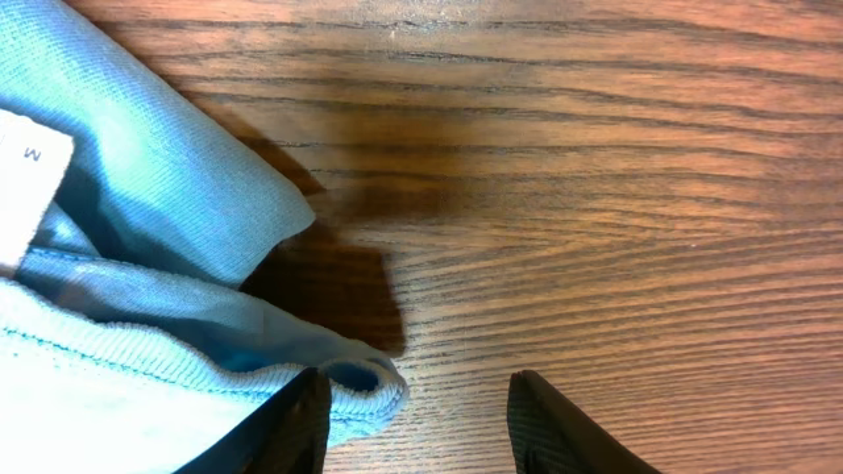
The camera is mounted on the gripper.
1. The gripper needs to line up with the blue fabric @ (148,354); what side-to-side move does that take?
0.057 meters to the left or so.
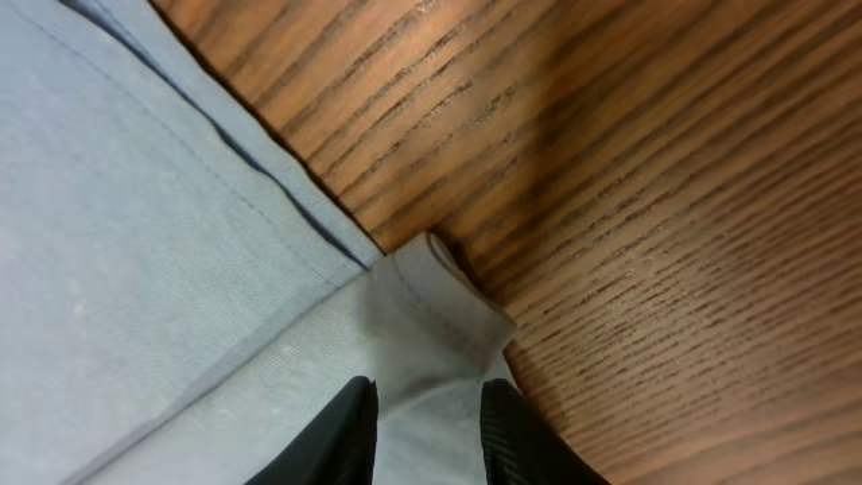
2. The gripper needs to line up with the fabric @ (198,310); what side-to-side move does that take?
0.066 meters to the left or so.
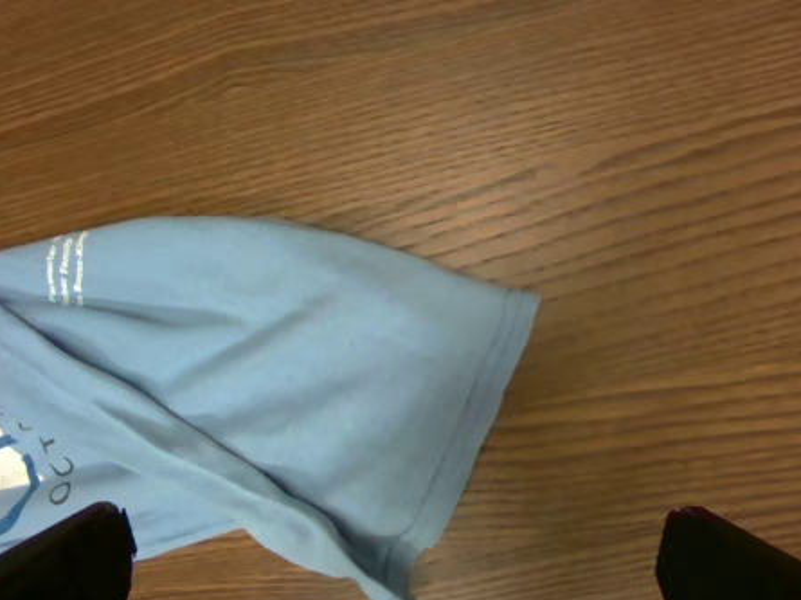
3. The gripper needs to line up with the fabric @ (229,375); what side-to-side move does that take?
0.094 meters to the left or so.
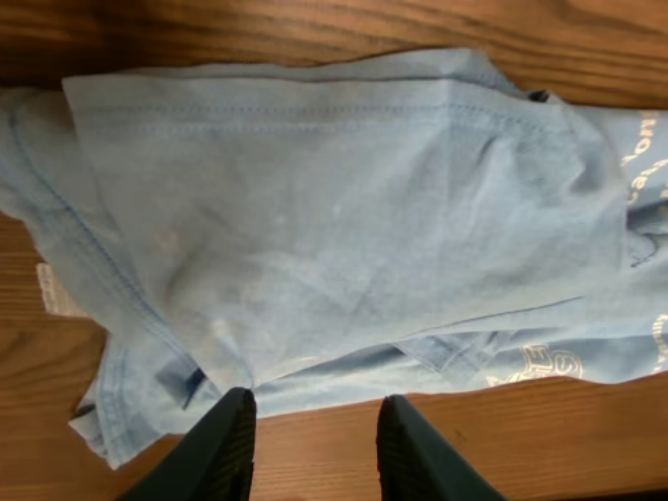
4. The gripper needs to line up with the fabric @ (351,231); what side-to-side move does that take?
0.013 meters to the right or so.
